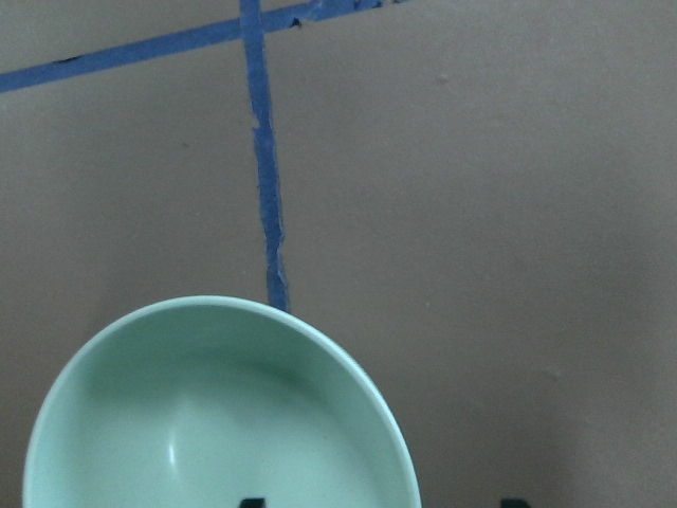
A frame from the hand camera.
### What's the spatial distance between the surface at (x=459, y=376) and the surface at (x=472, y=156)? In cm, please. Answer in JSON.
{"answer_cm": 9.0}

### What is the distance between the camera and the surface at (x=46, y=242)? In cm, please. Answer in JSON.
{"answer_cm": 23.8}

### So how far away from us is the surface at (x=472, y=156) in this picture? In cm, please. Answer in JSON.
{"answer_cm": 20.0}

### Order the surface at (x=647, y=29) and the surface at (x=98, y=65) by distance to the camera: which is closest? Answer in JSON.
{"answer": "surface at (x=647, y=29)"}

